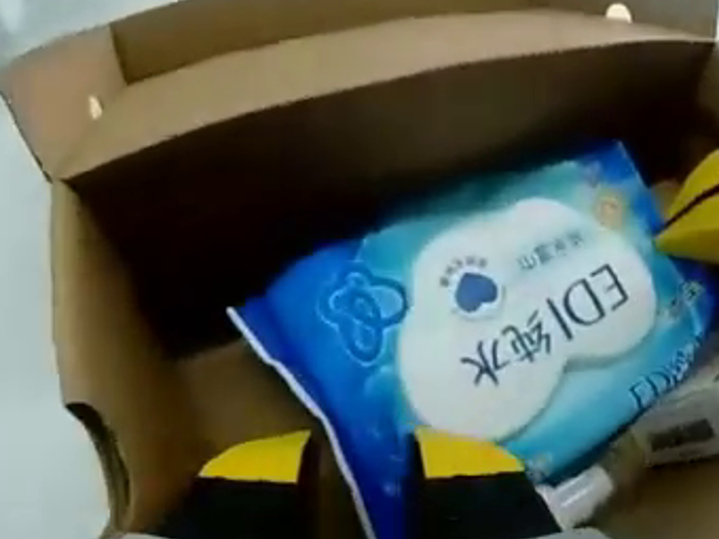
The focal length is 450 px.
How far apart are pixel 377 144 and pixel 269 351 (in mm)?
74

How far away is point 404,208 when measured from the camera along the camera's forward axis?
6.41 inches

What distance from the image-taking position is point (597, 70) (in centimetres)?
14.5

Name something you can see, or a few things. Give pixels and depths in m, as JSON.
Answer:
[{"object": "blue wipes pack", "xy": [485, 335], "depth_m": 0.144}, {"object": "shoe box", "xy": [94, 345], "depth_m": 0.091}]

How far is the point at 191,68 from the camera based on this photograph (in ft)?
0.689

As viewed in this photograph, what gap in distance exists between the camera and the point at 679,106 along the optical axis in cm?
18.4

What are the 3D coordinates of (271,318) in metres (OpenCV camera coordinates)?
(-0.029, 0.016, 0.148)

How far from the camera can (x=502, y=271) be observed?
0.503 feet

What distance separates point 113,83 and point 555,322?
22.7 centimetres

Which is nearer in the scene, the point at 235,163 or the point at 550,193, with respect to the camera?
the point at 235,163

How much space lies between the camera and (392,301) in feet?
0.483

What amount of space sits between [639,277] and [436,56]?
0.384 ft

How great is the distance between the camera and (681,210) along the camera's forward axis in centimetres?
15.3

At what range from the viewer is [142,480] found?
0.280 feet

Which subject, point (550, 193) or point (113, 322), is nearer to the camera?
point (113, 322)

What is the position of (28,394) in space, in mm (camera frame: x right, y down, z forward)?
(-149, 60, 156)

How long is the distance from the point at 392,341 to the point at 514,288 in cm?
4.8
